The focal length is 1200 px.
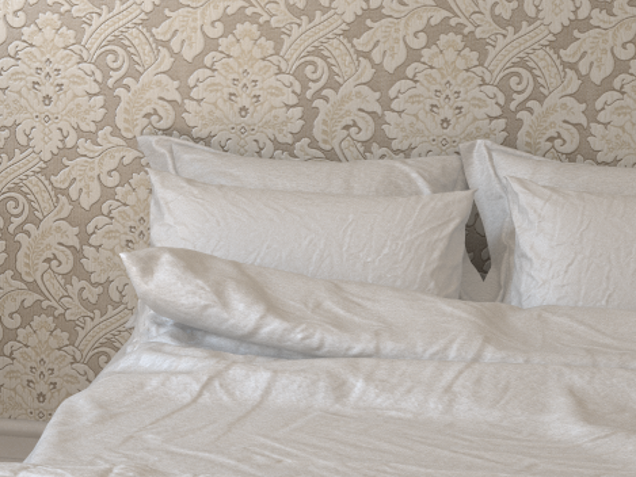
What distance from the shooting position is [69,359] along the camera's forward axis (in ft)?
7.62

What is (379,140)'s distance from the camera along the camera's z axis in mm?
2191

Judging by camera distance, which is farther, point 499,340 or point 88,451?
point 499,340

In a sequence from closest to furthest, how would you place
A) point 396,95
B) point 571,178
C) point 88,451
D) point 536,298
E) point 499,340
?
1. point 88,451
2. point 499,340
3. point 536,298
4. point 571,178
5. point 396,95

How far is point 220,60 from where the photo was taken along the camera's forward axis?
219cm

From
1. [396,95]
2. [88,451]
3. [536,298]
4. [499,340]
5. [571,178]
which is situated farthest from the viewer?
[396,95]

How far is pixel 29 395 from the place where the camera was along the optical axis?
2344mm

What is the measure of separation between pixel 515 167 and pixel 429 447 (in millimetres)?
773

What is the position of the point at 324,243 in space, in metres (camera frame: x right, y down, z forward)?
(0.01, 0.01, 1.89)

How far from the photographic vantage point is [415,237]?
1900 millimetres

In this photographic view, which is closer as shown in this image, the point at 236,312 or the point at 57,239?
the point at 236,312

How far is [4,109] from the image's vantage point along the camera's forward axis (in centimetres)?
224

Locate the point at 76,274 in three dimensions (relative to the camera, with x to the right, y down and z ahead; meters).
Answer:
(-0.46, 0.07, 2.29)

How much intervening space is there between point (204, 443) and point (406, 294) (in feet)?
1.54

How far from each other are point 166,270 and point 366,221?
362 millimetres

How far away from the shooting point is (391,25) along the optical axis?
7.04 feet

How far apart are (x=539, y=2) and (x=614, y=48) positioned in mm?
159

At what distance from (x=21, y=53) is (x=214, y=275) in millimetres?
748

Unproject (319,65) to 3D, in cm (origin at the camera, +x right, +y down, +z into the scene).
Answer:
(0, -32, 217)

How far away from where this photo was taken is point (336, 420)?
1508 mm

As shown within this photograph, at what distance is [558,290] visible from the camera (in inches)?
73.1

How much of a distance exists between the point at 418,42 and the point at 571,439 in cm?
91

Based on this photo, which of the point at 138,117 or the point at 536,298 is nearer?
the point at 536,298
